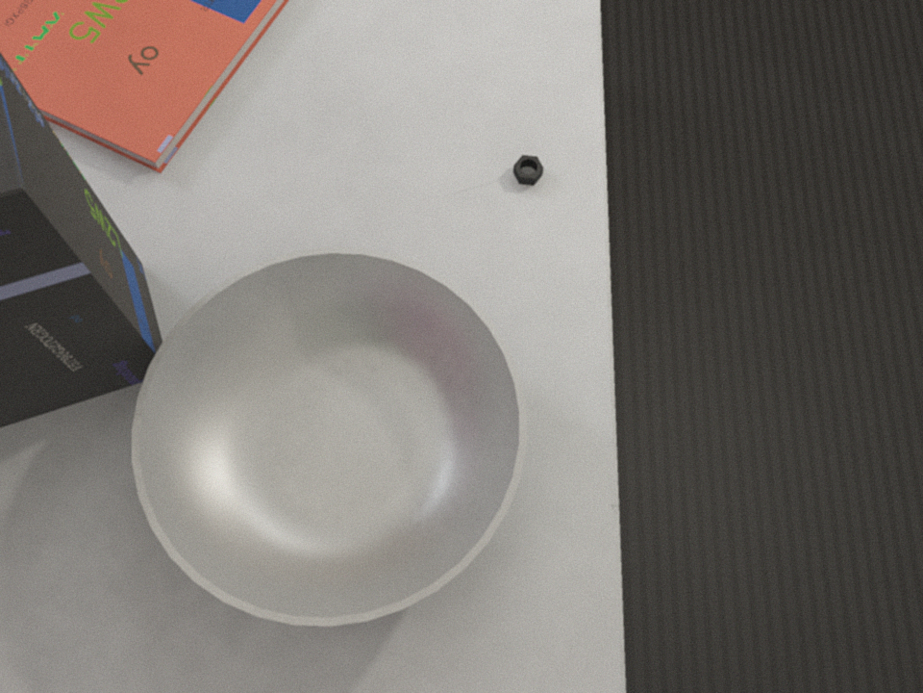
- closest to lens, the bowl @ x=329, y=436 or pixel x=118, y=25: the bowl @ x=329, y=436
- further back: pixel x=44, y=215 or the nut @ x=529, y=163: the nut @ x=529, y=163
- 3D dist pixel x=44, y=215 to the bowl @ x=329, y=436: 15.5 centimeters
- pixel x=119, y=72 depth value: 44.8 centimeters
